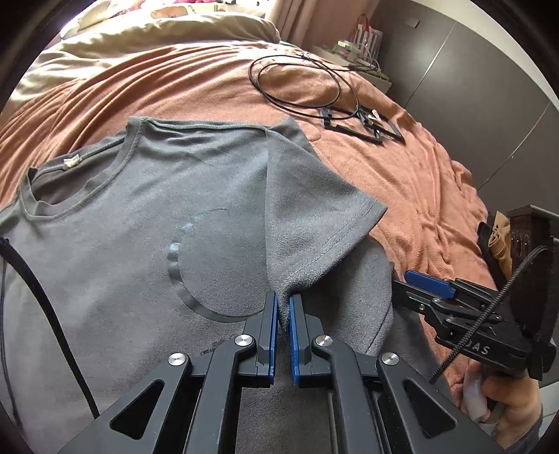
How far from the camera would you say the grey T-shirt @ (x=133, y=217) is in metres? 0.144 m
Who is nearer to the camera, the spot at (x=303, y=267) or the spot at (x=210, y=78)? The spot at (x=303, y=267)
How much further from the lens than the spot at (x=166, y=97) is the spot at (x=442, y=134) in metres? 0.667 m
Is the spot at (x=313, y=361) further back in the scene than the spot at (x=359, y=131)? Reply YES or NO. NO
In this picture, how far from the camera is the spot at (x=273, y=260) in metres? 0.138 m
